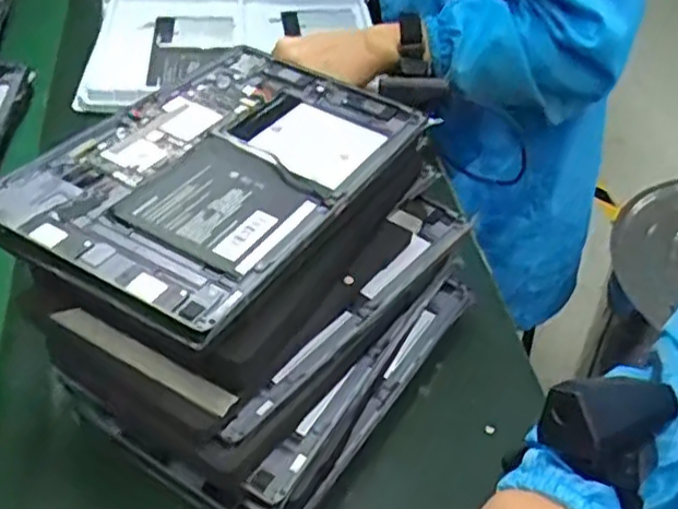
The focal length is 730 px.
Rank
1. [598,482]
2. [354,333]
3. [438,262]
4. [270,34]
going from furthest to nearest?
[270,34] > [438,262] > [354,333] > [598,482]

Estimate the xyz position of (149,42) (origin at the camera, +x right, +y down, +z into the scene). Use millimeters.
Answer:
(-237, -266, 920)

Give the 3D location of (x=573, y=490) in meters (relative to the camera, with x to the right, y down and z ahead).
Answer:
(0.105, 0.106, 0.322)

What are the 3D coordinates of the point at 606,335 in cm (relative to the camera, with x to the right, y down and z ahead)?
(50.6, 15.4, 135.8)

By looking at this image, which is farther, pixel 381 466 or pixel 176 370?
pixel 381 466

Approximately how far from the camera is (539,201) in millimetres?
941

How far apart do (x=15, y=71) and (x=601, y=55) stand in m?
0.647

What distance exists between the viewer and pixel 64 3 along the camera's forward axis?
3.421ft

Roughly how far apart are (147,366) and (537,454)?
0.221m

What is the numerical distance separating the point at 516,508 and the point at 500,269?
0.719 metres

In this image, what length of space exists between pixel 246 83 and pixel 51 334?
0.753 ft

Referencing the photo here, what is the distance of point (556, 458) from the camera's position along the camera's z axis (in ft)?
1.104

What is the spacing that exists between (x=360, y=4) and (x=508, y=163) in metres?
0.328

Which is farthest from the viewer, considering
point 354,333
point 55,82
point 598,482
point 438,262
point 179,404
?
point 55,82

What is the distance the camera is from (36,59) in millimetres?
917

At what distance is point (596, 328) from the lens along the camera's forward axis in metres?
1.361

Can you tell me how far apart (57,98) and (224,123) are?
416 mm

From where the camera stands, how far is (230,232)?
1.368 feet

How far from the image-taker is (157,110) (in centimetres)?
50.9

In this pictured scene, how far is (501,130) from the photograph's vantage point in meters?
0.826

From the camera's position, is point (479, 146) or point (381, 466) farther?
point (479, 146)

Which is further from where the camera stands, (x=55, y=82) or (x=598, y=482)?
(x=55, y=82)

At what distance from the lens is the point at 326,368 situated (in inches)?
17.82
